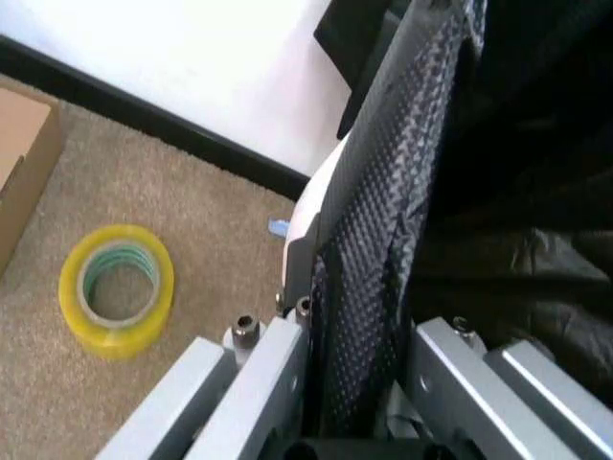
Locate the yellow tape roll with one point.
(117, 288)
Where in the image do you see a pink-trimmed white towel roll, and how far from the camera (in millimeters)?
Not found.
